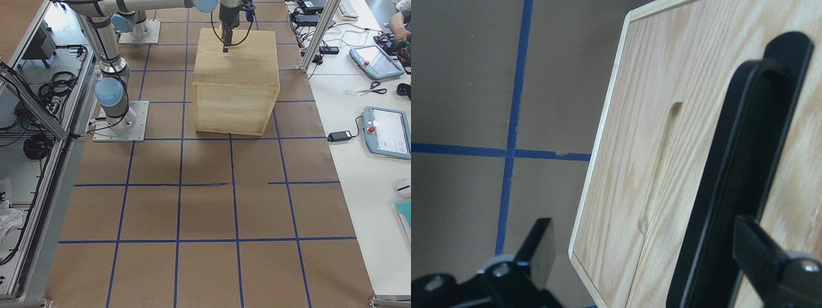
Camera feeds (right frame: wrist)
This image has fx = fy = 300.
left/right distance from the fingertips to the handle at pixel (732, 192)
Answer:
It comes to 0.050 metres right.
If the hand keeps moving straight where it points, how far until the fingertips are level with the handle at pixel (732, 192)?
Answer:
0.013 metres.
